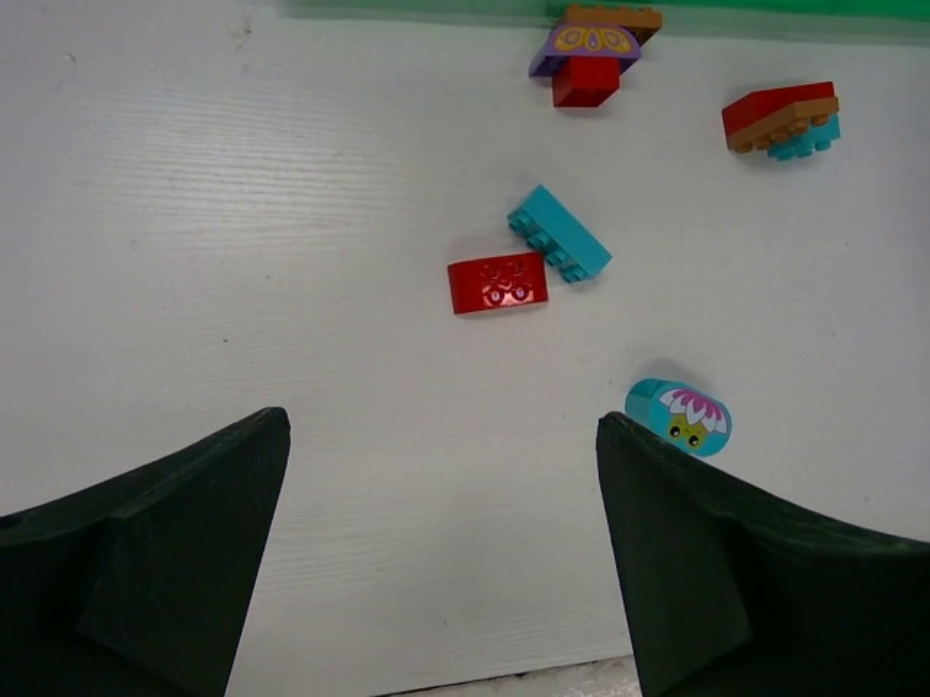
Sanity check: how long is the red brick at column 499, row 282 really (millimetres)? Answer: 60 millimetres
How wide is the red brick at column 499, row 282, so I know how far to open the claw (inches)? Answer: 1.2 inches
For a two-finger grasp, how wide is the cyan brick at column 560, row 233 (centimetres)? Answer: 2.9 centimetres
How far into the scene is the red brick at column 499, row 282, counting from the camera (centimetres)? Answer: 34.6 centimetres
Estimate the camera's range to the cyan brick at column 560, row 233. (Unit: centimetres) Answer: 34.0 centimetres
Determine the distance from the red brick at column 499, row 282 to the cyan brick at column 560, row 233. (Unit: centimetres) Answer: 4.7 centimetres
